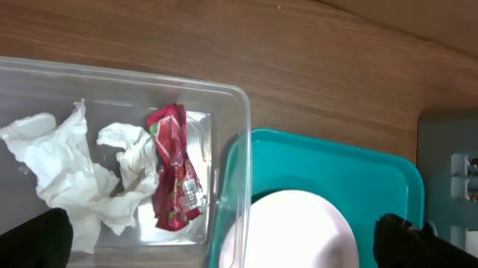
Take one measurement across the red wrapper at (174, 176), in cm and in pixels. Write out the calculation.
True span ≈ 13.2 cm
Endpoints: (168, 106), (180, 228)
Span in the image = √((180 − 168)² + (228 − 106)²) = 123 px
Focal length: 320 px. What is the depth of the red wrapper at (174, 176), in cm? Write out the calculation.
Distance = focal length × true span / span in the image = 320 × 13.2 / 123 = 34.3 cm
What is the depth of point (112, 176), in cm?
34.1
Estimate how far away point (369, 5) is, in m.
0.47
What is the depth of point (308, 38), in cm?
47.1
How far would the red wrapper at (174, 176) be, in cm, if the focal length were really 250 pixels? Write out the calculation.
Distance = focal length × true span / span in the image = 250 × 13.2 / 123 = 26.8 cm
